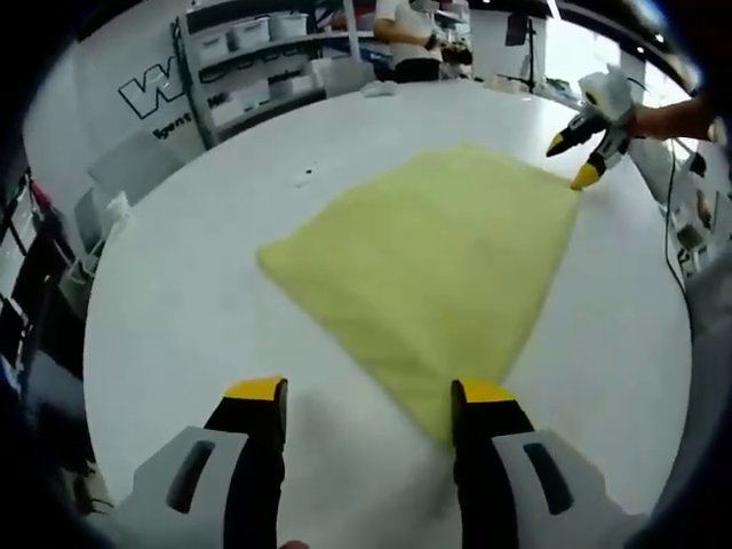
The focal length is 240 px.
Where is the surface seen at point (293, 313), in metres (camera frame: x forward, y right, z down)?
(0.175, -0.058, 0.030)

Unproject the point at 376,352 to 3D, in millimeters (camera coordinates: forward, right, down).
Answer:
(147, 4, 49)

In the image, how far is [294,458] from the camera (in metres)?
0.109

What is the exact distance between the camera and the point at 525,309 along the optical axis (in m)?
0.151

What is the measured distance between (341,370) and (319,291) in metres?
0.064

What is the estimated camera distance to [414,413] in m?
0.121

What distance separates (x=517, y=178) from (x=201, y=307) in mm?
396

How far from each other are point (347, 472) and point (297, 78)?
243.7cm

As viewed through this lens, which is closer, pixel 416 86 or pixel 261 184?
pixel 261 184

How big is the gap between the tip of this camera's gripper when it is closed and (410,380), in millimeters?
30

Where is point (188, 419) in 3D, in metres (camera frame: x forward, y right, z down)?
(0.121, -0.139, 0.111)

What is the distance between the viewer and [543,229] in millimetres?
199

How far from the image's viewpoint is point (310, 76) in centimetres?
162.5

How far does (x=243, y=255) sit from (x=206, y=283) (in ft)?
0.162

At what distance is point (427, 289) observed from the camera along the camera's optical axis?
171 mm

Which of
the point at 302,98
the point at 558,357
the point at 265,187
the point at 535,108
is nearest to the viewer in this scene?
the point at 558,357

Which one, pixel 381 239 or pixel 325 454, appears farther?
pixel 381 239

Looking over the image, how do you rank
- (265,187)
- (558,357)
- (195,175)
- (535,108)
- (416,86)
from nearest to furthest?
(558,357)
(265,187)
(195,175)
(535,108)
(416,86)

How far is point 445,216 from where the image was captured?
22.2cm

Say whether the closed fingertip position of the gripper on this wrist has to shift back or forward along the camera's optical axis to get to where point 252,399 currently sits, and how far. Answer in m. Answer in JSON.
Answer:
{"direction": "back", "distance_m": 0.043}

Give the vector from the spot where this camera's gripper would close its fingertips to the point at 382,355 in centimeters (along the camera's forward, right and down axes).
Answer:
(2.1, 1.0, 0.0)

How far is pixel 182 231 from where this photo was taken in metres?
0.285

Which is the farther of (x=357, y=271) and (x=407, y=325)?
(x=357, y=271)

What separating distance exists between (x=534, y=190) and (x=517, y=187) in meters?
0.025

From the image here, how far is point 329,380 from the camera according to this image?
0.141m

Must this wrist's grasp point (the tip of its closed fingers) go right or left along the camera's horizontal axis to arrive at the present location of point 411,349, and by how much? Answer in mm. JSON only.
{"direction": "right", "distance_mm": 28}

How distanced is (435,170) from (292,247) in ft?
0.654
